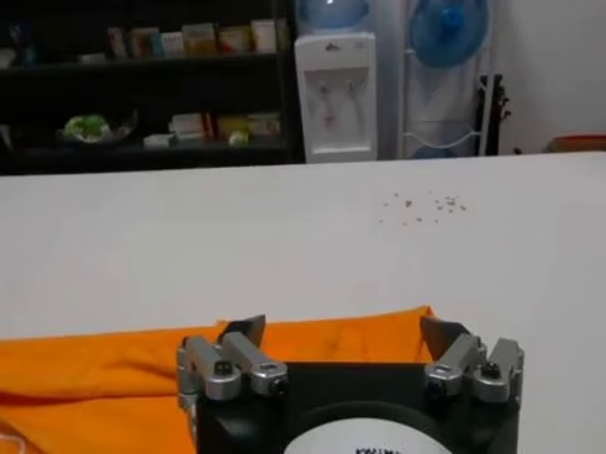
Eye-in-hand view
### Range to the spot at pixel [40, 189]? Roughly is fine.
Somewhere near 0.7 metres.

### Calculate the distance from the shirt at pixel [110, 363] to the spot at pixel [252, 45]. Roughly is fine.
Roughly 1.7 metres.

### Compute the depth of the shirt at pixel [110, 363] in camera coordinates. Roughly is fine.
0.3 metres from the camera.

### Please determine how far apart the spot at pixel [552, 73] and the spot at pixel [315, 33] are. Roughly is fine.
About 1.1 metres apart.

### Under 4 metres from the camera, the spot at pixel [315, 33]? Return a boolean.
True

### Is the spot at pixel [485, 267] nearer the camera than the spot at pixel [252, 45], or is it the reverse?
The closer one is the spot at pixel [485, 267].

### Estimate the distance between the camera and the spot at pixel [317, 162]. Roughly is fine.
Looks like 1.7 metres.

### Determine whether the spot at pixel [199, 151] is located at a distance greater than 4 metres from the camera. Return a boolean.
False

